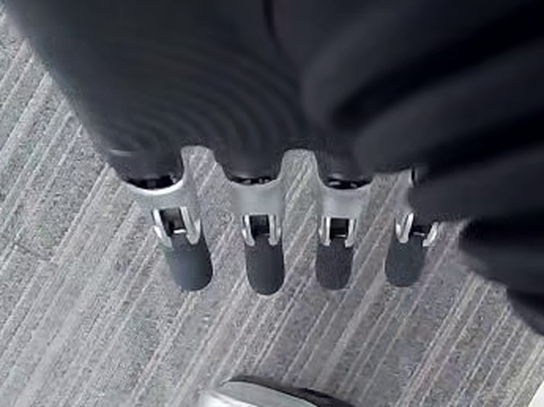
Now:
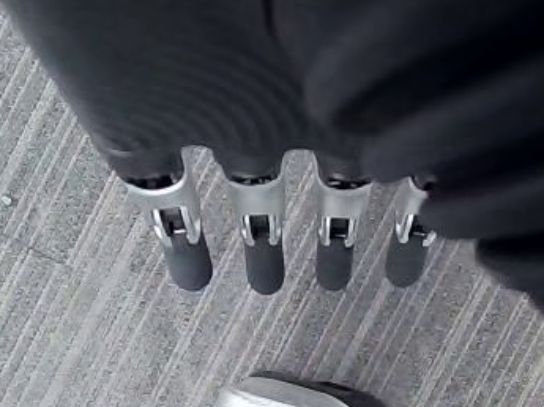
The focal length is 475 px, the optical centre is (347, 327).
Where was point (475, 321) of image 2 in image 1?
[455, 334]
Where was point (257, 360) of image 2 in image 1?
[239, 364]
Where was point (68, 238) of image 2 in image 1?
[54, 236]
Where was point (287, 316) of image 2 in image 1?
[271, 321]
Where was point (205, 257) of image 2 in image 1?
on the gripper
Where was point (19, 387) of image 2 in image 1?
out of view
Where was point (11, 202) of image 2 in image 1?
out of view
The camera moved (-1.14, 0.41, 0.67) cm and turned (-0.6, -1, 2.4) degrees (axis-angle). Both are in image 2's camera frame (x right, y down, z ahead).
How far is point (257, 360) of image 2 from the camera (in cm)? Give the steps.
Match in image 1: (239, 364)
Lens distortion: small
With the camera's turn undone = (239, 364) rotated by (0.6, 1, -2.4) degrees = (249, 363)
Parallax in x = 249 - 257 = -8 px, too small to triangulate
Depth by eye ≈ 56.6 cm
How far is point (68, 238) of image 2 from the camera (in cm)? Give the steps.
Match in image 1: (54, 236)
Lens distortion: small
With the camera's turn undone = (54, 236) rotated by (0.6, 1, -2.4) degrees = (61, 244)
Parallax in x = 61 - 68 = -7 px, too small to triangulate
Depth by eye ≈ 53.8 cm
